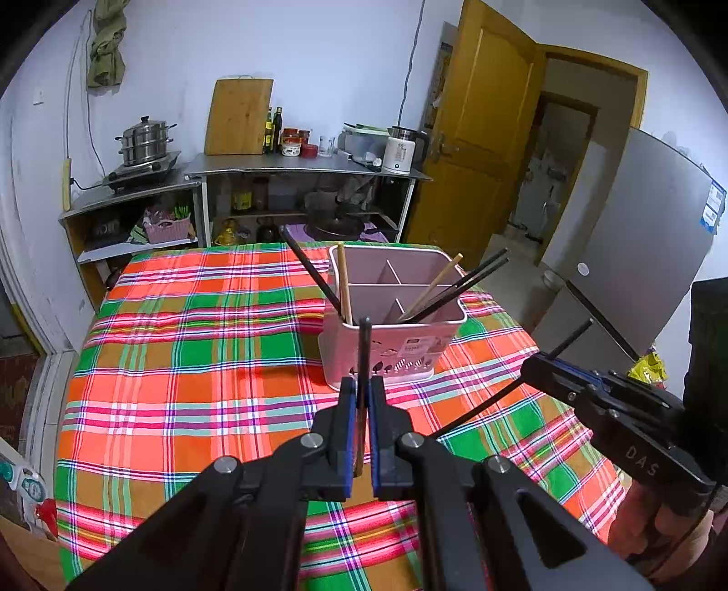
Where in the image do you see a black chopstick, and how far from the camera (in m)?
[363, 359], 0.109 m

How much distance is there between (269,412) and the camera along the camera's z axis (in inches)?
11.04

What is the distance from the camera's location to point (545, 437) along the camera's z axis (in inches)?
11.81

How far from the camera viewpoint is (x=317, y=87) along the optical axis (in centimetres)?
115.3

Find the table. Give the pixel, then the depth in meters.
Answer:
(182,364), 0.295 meters

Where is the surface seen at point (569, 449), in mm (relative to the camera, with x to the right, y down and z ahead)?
(306, 200, 285)

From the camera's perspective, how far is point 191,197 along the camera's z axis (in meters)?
0.97

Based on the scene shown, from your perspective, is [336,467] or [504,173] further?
[504,173]

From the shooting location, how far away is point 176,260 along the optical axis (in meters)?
0.46

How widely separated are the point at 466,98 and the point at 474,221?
87.7cm

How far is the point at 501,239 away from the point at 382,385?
343.0 cm

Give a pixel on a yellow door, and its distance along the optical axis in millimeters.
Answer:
(478, 150), 1391 millimeters

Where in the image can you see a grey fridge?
[637, 273]

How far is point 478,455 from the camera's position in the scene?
0.919 ft

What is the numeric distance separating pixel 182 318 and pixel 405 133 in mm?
1253

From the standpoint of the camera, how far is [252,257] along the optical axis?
0.51 meters

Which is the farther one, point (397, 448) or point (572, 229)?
point (572, 229)

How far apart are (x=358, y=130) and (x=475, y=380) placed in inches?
53.39

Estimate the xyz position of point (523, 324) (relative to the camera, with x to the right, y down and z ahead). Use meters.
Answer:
(1.166, 0.088, 1.753)

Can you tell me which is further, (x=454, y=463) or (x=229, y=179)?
(x=229, y=179)

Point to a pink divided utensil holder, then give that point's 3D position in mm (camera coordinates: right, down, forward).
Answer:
[391,350], at (35, 41, 298)

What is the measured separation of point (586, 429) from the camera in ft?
1.01
